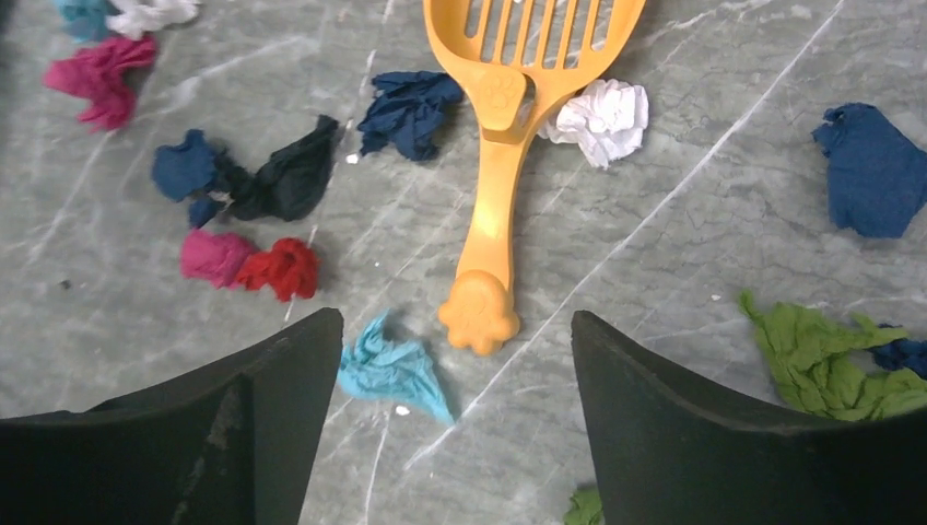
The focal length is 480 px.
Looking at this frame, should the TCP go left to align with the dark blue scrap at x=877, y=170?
no

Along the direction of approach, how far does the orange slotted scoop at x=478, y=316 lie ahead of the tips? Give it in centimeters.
4.6

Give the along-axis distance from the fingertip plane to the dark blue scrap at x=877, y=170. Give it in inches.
2.7

